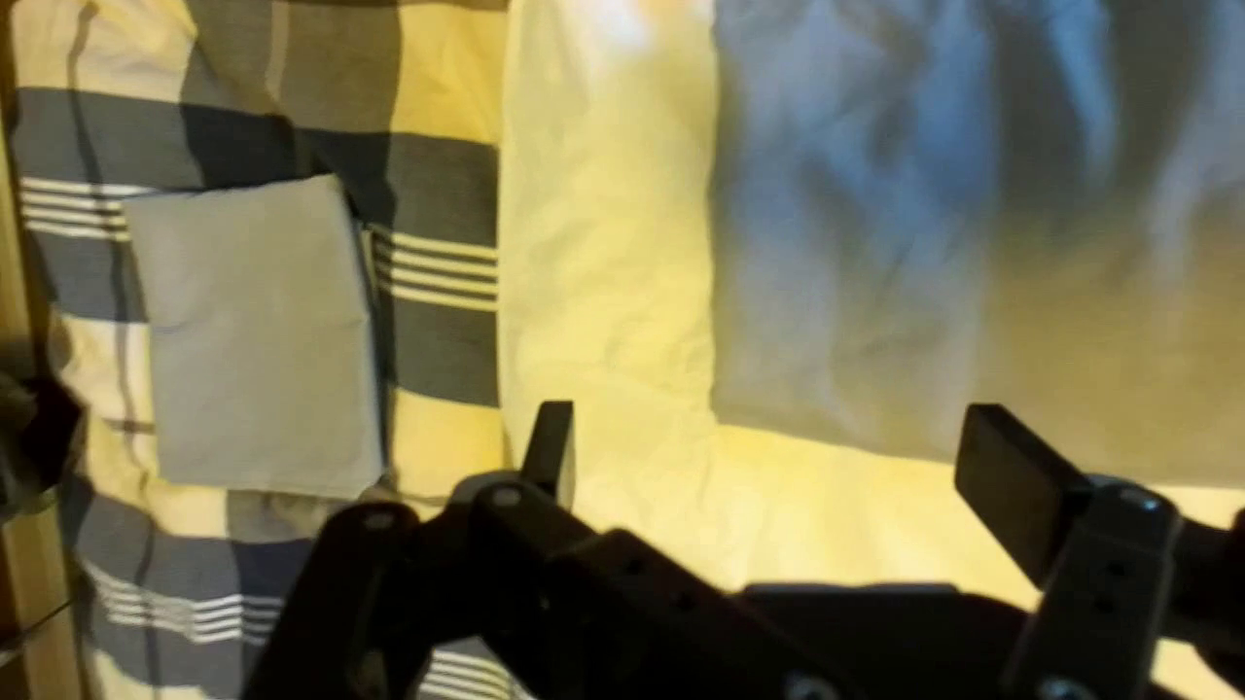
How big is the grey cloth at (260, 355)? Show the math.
True size ~ 20.0 cm
Edge pixels: (237, 190), (279, 491)
Apparent size = sqrt((279 - 237)**2 + (491 - 190)**2) = 304 px
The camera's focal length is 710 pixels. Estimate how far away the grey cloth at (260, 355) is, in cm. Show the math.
Distance = focal length * true size / apparent size = 710 * 20.0 / 304 = 46.7 cm
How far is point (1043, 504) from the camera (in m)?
0.128
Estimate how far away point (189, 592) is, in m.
0.551
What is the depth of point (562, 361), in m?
0.382
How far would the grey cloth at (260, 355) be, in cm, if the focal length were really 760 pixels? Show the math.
Distance = focal length * true size / apparent size = 760 * 20.0 / 304 = 50.0 cm
